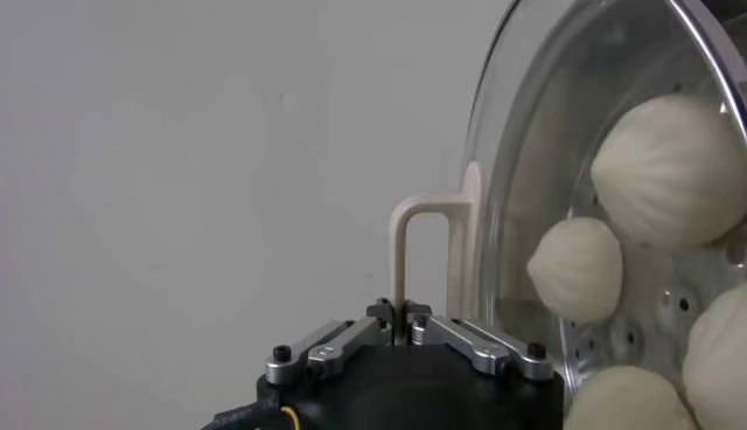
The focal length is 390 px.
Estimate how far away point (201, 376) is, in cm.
54.1
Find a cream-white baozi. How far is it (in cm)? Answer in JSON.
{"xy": [574, 268], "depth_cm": 27.0}
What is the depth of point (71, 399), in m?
0.553
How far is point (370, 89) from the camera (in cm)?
50.2
